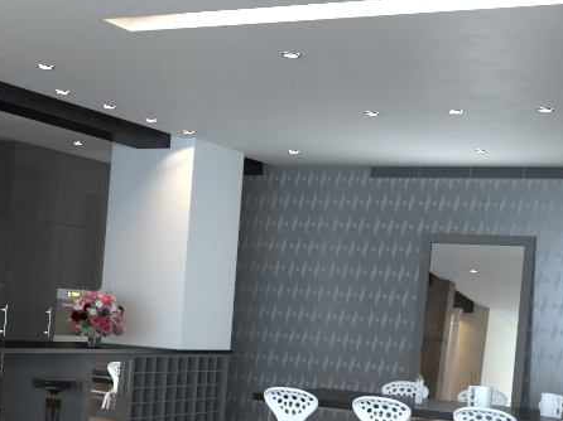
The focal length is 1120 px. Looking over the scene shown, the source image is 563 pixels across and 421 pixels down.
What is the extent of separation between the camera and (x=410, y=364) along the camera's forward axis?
1139 centimetres

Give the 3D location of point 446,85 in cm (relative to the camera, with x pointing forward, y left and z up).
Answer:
(772, -114, 86)

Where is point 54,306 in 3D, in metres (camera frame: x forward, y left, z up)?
(12.64, 2.53, -1.09)

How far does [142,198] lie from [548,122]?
427cm

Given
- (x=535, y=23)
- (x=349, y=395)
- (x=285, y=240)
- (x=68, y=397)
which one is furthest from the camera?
(x=285, y=240)

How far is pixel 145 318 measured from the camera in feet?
36.1

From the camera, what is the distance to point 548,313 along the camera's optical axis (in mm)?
10913

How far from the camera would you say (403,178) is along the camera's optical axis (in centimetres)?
1185

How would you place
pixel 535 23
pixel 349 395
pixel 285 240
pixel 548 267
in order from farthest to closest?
pixel 285 240
pixel 548 267
pixel 349 395
pixel 535 23

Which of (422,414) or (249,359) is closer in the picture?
(422,414)

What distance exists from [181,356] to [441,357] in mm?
2627

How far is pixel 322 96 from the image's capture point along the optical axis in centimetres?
846

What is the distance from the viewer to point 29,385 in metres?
9.89

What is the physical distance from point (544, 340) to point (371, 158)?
8.32 ft

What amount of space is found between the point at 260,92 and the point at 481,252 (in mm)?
3785

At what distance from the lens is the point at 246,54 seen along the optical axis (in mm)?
7299

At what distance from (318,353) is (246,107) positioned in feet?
12.6

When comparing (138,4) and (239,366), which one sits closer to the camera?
(138,4)

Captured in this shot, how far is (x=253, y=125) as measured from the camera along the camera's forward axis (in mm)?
10000

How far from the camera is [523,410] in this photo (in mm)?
8468

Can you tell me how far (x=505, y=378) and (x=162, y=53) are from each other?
530cm

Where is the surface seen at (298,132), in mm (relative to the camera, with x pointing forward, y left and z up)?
(10217, -158, 701)

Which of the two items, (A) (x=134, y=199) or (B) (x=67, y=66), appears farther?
(A) (x=134, y=199)
